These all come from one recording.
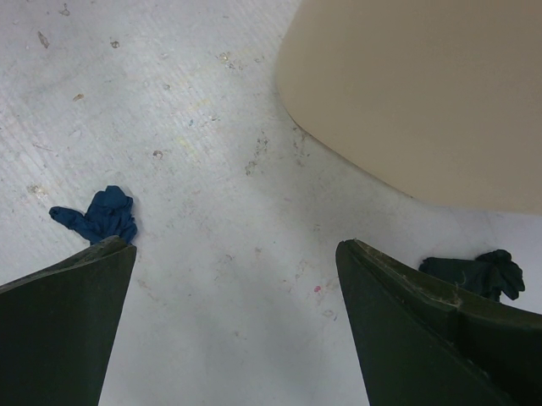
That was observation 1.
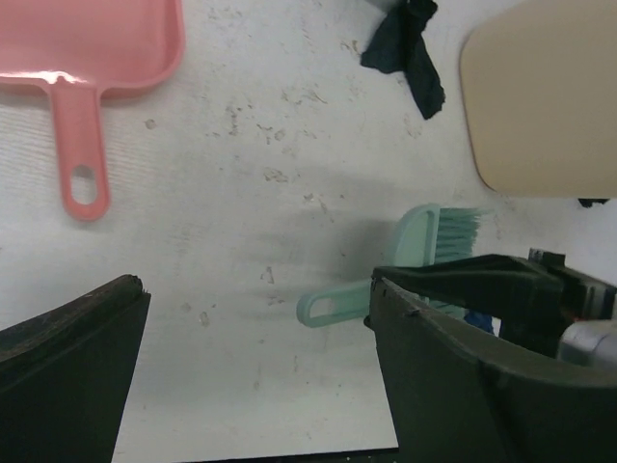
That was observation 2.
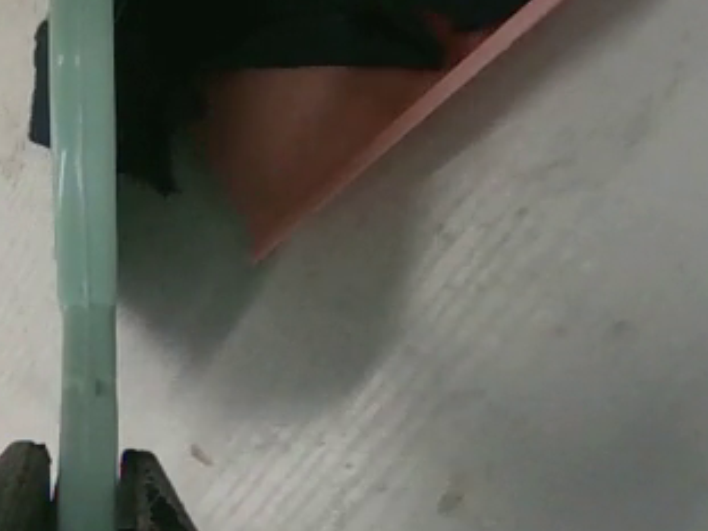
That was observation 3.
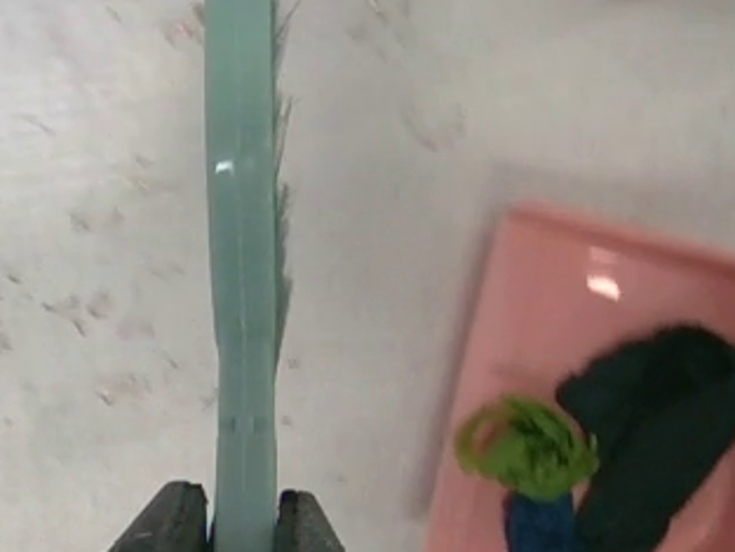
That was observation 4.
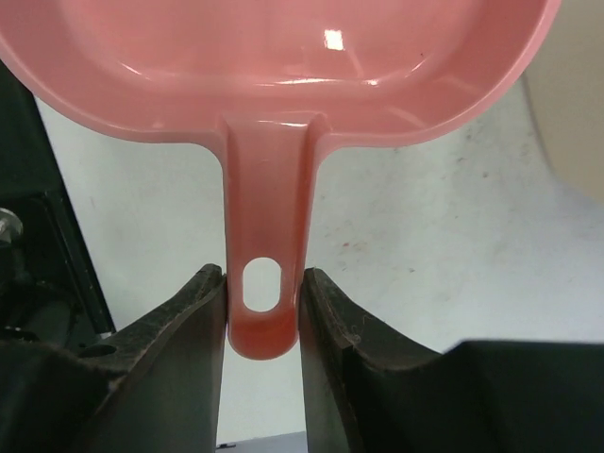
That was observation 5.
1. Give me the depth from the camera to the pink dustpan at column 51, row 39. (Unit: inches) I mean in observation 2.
9.7 inches.
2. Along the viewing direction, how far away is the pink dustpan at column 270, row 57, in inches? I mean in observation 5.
About 5.0 inches.
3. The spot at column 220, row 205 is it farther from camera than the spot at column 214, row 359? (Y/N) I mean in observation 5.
Y
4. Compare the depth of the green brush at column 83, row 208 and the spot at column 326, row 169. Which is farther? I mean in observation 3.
The spot at column 326, row 169 is deeper.
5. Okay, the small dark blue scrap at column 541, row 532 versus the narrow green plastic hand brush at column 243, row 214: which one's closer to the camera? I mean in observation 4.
Pretty sure it's the narrow green plastic hand brush.
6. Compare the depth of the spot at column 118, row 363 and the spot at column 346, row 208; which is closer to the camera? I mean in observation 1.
The spot at column 118, row 363 is the nearer one.
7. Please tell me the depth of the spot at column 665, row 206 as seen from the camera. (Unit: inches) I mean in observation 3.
The depth is 9.2 inches.
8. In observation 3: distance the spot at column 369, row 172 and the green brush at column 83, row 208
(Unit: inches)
Around 5.5 inches, point to point.
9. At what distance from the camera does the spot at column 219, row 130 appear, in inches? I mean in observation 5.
The camera is 4.1 inches from the spot at column 219, row 130.
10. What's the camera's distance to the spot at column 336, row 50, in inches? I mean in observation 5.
Around 5.1 inches.
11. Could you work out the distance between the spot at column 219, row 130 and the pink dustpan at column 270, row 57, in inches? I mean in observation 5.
Somewhere around 1.5 inches.
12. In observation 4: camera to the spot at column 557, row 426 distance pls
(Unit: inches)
15.4 inches, roughly.
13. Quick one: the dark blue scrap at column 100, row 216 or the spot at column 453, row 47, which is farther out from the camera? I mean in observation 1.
The dark blue scrap at column 100, row 216 is the farther one.
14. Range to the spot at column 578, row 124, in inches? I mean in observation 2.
That's 13.6 inches.
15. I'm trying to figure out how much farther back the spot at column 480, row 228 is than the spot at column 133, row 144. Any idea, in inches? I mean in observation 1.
Approximately 2.6 inches.
